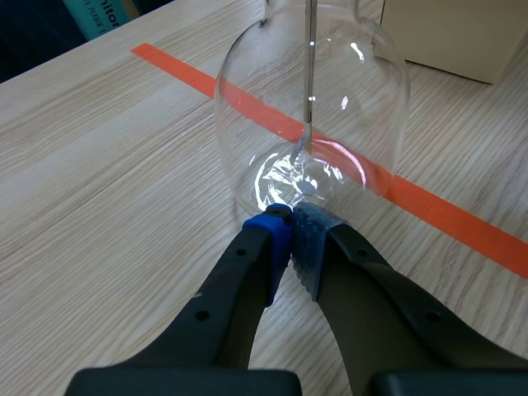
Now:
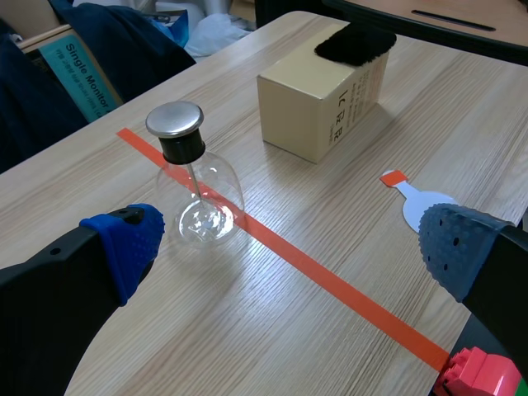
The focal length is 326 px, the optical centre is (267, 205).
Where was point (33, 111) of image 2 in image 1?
[0, 15]
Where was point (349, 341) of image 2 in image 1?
out of view
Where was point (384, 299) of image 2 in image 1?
out of view
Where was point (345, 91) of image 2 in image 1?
out of view
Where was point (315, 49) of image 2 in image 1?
out of view
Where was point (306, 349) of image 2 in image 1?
out of view
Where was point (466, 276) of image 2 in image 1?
on the gripper
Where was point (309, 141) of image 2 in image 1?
[496, 33]
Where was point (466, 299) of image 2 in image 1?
on the gripper
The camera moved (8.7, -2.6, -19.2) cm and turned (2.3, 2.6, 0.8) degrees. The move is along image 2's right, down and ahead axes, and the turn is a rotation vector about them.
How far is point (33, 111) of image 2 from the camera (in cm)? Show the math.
Match in image 1: (0, 15)
Lens distortion: small
With the camera's turn undone = (0, 15) rotated by (-2.3, -2.6, -0.8) degrees = (-22, 29)
Shift in y = 29 - 111 = -82 px
Pixels from centre = 29 - 205 = -176 px
Depth = (focal length * move down - pixels from centre * move ahead) / shift = (326 * (-2.6) - (-176) * (-19.2)) / (-82) = (-847.6 - 3379.2) / (-82) = -4226.8 / (-82) = 51.5 cm
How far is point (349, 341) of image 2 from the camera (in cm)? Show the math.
Match in image 1: out of view, so can't triangulate
Depth ≈ 29.7 cm
